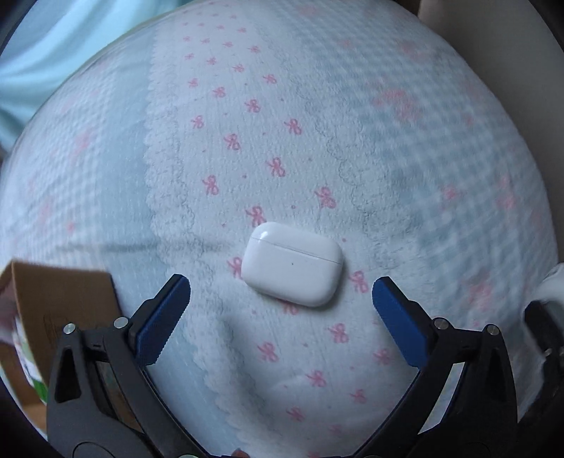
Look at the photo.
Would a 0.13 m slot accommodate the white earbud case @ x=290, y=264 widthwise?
Yep.
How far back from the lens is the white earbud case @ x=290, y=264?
0.122 m.
